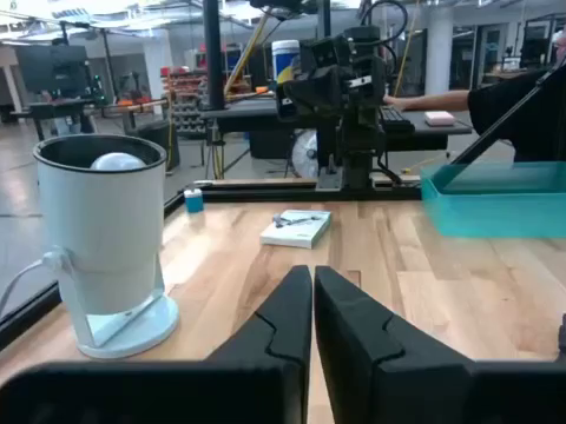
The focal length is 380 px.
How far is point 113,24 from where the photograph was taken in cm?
399.8

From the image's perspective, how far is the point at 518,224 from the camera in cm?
56.8

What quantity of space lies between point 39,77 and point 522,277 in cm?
436.4

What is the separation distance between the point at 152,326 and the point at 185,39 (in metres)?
4.176

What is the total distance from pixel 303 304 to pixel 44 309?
498 millimetres

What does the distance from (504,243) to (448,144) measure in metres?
0.724

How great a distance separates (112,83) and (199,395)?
15.434ft

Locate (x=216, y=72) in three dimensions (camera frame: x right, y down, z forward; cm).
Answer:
(-19.3, -40.5, 110.5)

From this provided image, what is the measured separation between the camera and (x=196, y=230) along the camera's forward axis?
0.685m

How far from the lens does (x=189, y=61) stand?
13.407 ft

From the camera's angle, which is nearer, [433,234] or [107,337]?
[107,337]

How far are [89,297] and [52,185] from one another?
10.9 centimetres

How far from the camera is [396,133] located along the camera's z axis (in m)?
1.195

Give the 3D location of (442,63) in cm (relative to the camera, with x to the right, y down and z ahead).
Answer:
(166.4, -155.5, 399.6)

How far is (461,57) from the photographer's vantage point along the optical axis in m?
3.930

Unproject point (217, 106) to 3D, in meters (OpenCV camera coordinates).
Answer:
(-0.205, -0.330, 1.195)

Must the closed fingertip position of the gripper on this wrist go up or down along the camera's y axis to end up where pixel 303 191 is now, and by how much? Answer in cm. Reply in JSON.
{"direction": "up", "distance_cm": 6.3}

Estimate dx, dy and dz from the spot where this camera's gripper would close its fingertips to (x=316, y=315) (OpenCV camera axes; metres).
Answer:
(0.000, 0.005, -0.018)

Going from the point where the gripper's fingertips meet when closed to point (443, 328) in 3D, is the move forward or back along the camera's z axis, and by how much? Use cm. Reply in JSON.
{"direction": "forward", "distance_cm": 28.4}

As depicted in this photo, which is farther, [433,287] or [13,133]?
[13,133]

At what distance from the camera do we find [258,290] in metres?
0.495

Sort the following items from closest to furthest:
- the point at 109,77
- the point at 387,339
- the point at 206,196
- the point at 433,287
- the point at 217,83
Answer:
the point at 387,339, the point at 433,287, the point at 206,196, the point at 217,83, the point at 109,77

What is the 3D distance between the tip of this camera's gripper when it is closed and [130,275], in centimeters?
30.3

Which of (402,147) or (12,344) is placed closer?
(12,344)

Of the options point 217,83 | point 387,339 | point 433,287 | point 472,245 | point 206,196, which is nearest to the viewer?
point 387,339

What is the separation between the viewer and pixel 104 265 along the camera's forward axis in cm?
34.1

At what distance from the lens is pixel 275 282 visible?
1.666 ft
